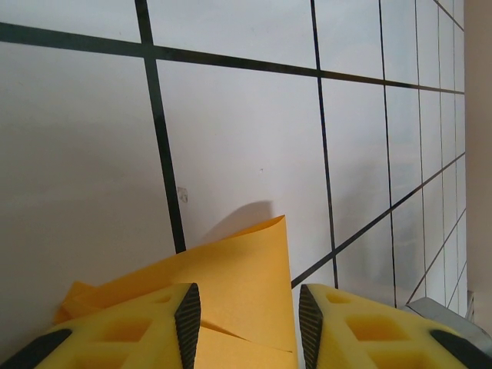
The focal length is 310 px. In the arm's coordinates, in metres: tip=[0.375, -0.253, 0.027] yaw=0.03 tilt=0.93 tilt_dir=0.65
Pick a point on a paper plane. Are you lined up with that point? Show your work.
Paper plane: pixel (246, 269)
Going straight down, the gripper lands at: (212, 285)
Error right in the picture ≈ 0.016 m
Error up in the picture ≈ 0.003 m
Picture right, in the arm's axes = (cos(yaw), sin(yaw)) = (cos(0.03), sin(0.03)) = (1.000, 0.030)
Picture up, in the arm's axes = (-sin(yaw), cos(yaw)) = (-0.030, 1.000)
Move = error right × picture right + error up × picture up = 0.016 × (1.000, 0.030) + 0.003 × (-0.030, 1.000) = (0.016, 0.003) m
Target = tip + move = (0.375, -0.253) + (0.016, 0.003) = (0.391, -0.250) m
Length of the move = √(0.016² + 0.003²) = 0.016 m
Lined up (within 0.02 m)? 0.016 < 0.02, so yes
